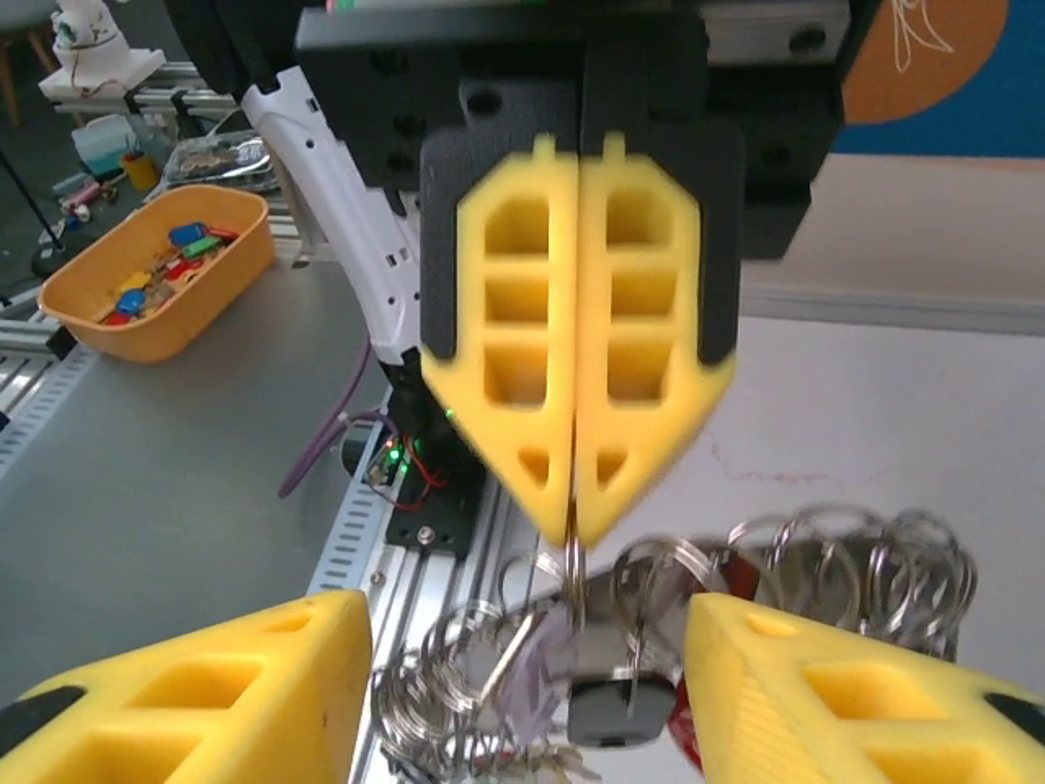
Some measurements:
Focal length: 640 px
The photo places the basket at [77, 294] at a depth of 69.8 cm.
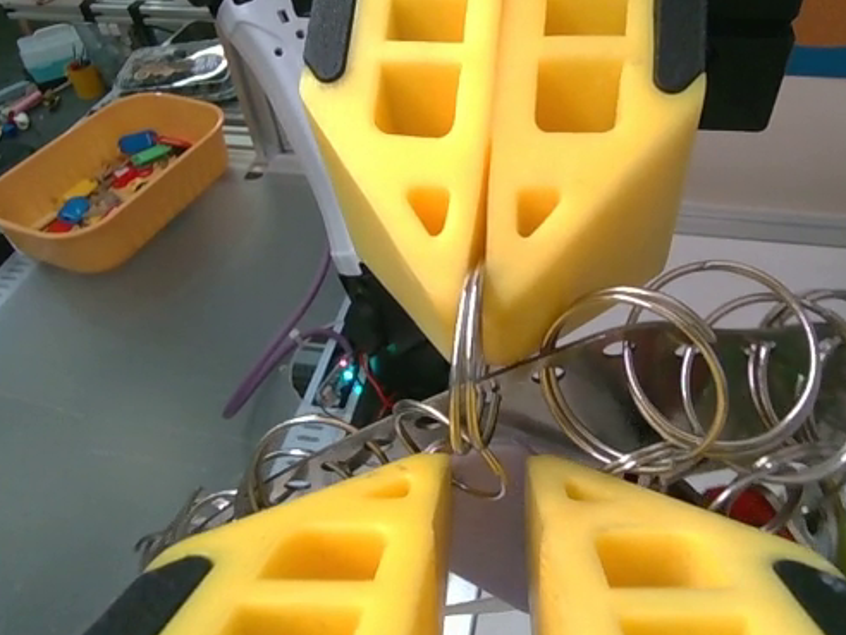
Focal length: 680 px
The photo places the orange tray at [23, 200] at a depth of 70.6 cm.
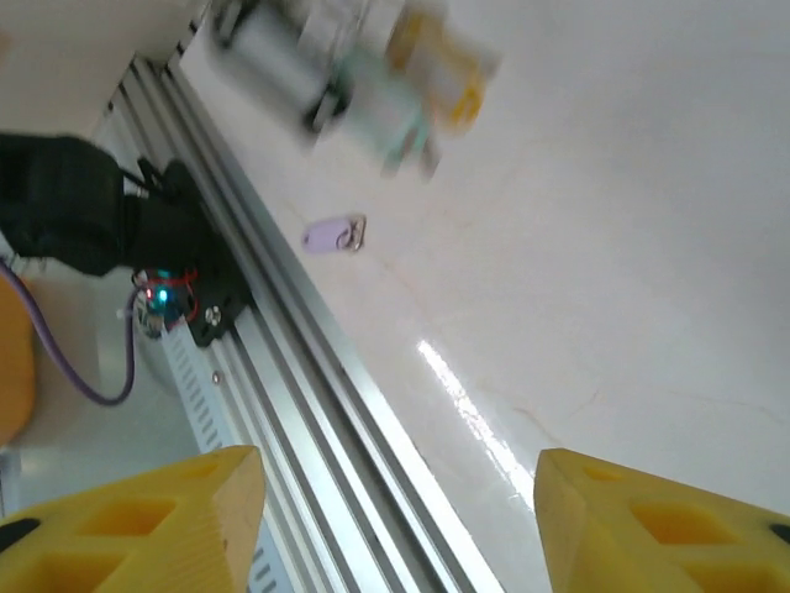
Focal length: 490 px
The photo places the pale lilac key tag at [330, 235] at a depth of 34.4 cm.
